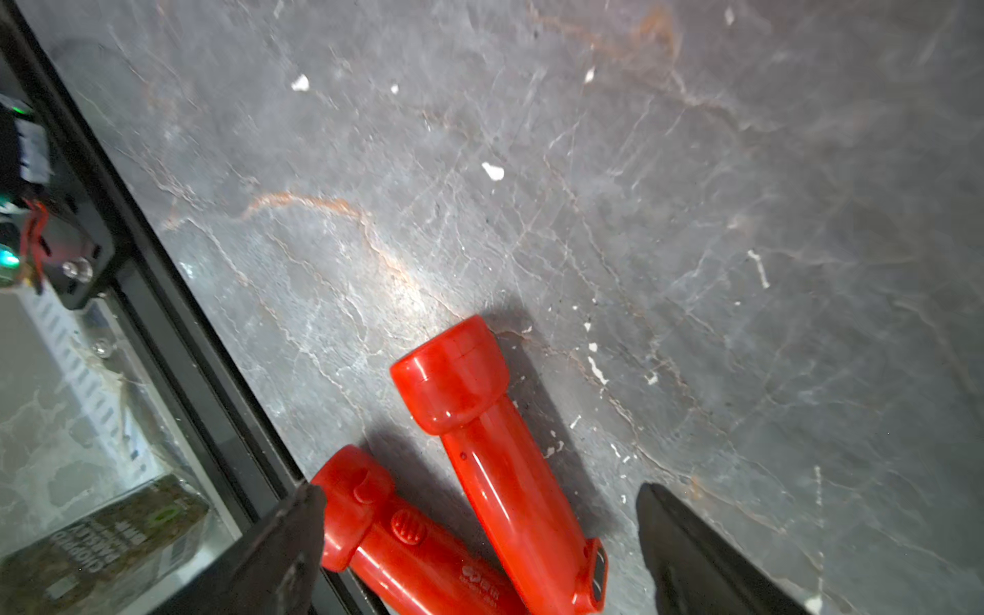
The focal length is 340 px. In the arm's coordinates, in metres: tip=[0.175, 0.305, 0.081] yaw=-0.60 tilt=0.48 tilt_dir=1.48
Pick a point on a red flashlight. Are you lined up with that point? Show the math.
Red flashlight: pixel (452, 376)
Going straight down, the gripper lands at: (510, 436)
Offset right in the picture ≈ -0.020 m
Offset up in the picture ≈ 0.024 m
Picture right, in the arm's axes = (cos(yaw), sin(yaw)) = (cos(-0.60), sin(-0.60)) = (0.825, -0.565)
Picture up, in the arm's axes = (-sin(yaw), cos(yaw)) = (0.565, 0.825)
Move = offset right * picture right + offset up * picture up = -0.020 * (0.825, -0.565) + 0.024 * (0.565, 0.825) = (-0.003, 0.031) m
Target = tip + move = (0.175, 0.305) + (-0.003, 0.031) = (0.172, 0.336) m
Distance to move = sqrt((-0.003)^2 + 0.031^2) = 0.031 m
Lined up (within 0.02 m)? 0.031 >= 0.02, so no
